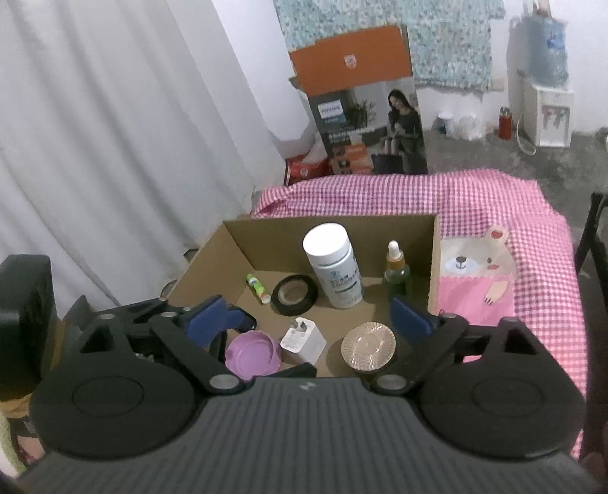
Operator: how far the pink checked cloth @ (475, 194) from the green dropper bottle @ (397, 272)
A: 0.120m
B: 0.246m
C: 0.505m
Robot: B
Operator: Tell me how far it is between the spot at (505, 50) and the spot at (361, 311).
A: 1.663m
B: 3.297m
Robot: A
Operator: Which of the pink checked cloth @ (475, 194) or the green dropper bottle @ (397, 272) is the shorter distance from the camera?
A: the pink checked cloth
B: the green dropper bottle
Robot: B
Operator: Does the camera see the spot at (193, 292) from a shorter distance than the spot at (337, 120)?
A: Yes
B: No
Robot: A
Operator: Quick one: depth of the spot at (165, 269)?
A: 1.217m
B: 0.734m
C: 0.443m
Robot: A
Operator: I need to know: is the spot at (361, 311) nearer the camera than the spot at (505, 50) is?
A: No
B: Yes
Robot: B
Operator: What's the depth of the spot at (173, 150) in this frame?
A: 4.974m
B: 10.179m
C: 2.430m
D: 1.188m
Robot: D
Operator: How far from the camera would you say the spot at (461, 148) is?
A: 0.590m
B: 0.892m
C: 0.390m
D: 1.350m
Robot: D
